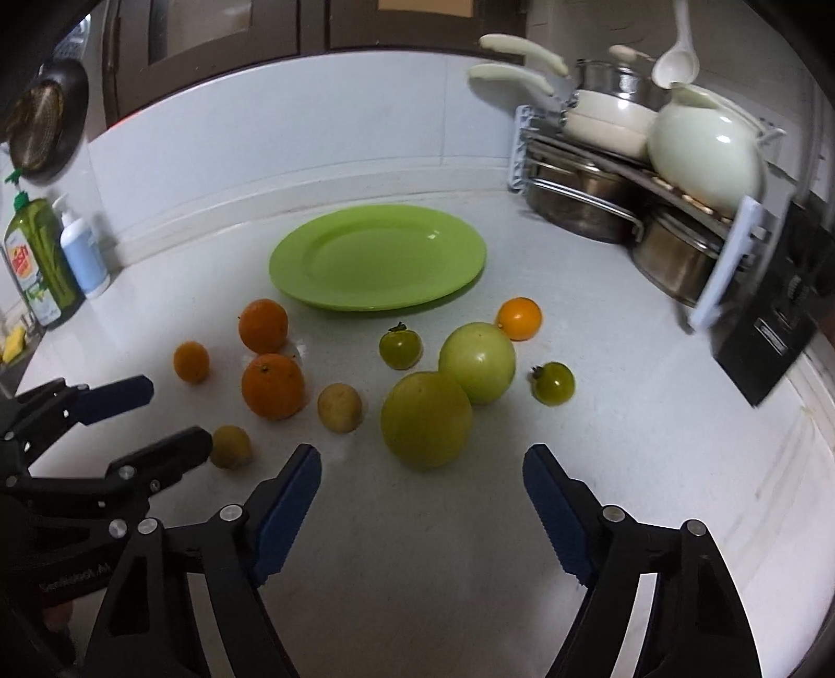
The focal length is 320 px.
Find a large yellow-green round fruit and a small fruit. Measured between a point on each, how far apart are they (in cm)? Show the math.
Large yellow-green round fruit: pixel (427, 413), depth: about 15.2 cm
Small fruit: pixel (340, 406), depth: about 17.8 cm
Gap across the image: about 4.9 cm
Depth gap = 17.8 - 15.2 = 2.6 cm
Total distance = sqrt(gap across the image^2 + depth gap^2) = sqrt(4.9^2 + 2.6^2) = 5.5 cm
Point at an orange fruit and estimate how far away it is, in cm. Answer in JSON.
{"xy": [271, 382], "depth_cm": 17.5}
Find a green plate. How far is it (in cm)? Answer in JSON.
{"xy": [369, 257], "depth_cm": 32.4}
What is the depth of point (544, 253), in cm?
35.8
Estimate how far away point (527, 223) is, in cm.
41.9
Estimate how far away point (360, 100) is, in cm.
35.8
